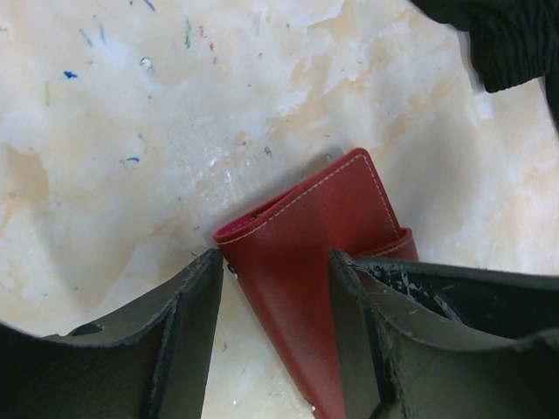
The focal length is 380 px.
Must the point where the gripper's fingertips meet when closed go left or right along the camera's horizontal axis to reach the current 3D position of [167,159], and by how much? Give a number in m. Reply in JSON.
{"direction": "left", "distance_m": 0.039}

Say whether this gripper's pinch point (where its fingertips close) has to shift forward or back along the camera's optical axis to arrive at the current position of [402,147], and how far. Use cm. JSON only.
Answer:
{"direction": "forward", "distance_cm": 3.7}

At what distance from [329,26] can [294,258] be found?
0.101m

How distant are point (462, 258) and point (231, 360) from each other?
0.138m

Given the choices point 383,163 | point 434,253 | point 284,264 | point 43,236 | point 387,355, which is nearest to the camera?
point 387,355

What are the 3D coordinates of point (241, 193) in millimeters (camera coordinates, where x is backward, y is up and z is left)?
(-154, 7, 16)

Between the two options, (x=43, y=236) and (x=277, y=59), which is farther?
(x=277, y=59)

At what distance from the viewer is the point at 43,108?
0.123 metres

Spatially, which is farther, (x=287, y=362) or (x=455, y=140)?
(x=455, y=140)

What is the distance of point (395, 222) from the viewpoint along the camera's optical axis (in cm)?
17.0

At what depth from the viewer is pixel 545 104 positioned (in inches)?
8.96

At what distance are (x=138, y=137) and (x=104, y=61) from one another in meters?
0.028

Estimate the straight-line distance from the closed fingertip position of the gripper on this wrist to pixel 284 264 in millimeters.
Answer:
6

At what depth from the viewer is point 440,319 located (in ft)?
0.268

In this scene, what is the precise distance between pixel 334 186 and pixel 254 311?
61 mm

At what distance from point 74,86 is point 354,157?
0.108 m

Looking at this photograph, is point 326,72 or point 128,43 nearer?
point 128,43

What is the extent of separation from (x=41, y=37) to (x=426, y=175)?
174 mm

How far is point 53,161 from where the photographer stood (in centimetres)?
12.6

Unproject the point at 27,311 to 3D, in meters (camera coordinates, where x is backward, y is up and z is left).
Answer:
(-0.127, -0.035, 0.087)

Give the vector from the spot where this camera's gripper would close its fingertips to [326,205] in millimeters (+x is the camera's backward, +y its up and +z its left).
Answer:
(-5, 21, -22)

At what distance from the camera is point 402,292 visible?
0.139 meters

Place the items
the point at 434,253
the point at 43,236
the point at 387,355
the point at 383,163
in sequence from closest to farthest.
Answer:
the point at 387,355 < the point at 43,236 < the point at 383,163 < the point at 434,253

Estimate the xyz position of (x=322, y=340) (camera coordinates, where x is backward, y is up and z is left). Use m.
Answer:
(-0.160, -0.055, -0.018)

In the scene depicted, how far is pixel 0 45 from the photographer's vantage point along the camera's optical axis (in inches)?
4.57

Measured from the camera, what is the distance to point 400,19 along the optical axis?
177 mm

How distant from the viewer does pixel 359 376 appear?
94mm
